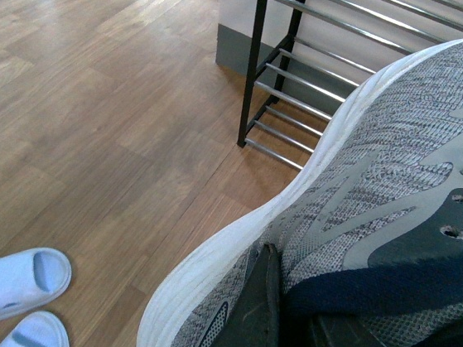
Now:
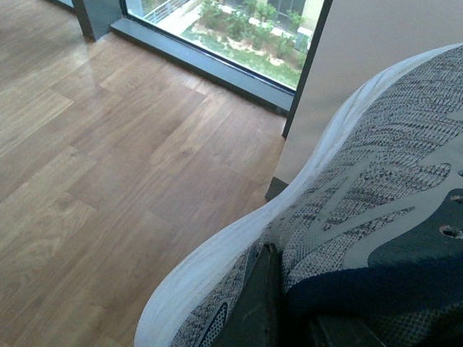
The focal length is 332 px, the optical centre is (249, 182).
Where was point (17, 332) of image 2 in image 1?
hidden
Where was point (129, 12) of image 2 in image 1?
hidden
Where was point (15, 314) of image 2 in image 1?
hidden
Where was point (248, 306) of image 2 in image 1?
on the gripper
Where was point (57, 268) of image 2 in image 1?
hidden
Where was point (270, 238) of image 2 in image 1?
on the gripper
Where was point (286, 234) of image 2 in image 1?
on the gripper
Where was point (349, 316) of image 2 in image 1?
on the gripper
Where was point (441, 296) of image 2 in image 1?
on the gripper
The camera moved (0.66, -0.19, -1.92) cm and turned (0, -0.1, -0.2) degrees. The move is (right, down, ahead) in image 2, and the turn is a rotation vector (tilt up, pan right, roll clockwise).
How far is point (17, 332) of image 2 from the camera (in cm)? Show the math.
Match in image 1: hidden, so can't triangulate
Depth ~ 72.3 cm
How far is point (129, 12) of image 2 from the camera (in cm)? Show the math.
Match in image 1: hidden, so can't triangulate
Depth ~ 136.9 cm
